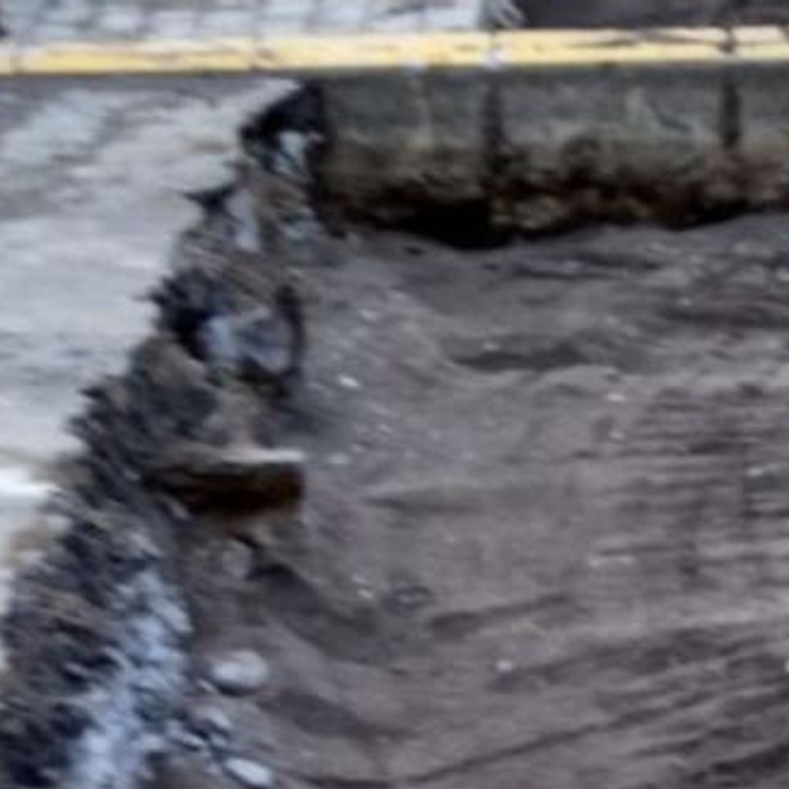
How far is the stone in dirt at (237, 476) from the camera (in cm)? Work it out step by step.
Edges: (151, 479), (307, 480)
True size: about 35.0 cm
Size in pixels = sqrt((307 - 151)^2 + (480 - 479)^2) = 156 px
Focal length: about 2910 px
Depth = focal length * true size / size in pixels = 2910 * 35.0 / 156 = 652.9 cm
